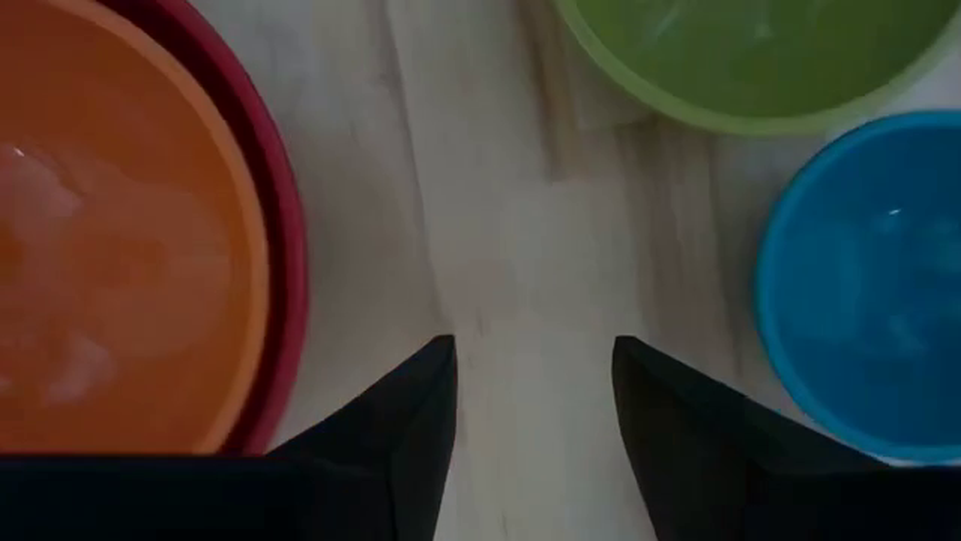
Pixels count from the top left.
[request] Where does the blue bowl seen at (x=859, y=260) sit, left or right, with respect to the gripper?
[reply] right
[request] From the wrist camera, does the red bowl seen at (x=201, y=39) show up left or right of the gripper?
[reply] left
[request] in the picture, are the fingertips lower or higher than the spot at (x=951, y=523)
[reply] higher
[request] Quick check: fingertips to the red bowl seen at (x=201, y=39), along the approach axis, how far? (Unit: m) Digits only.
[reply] 0.097
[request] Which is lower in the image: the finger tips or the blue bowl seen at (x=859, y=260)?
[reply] the finger tips
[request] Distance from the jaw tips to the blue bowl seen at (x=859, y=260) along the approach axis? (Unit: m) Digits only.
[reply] 0.153
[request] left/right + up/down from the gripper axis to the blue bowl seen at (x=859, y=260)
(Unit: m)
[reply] right 0.196, down 0.031
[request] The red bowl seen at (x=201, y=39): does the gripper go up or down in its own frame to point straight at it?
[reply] up
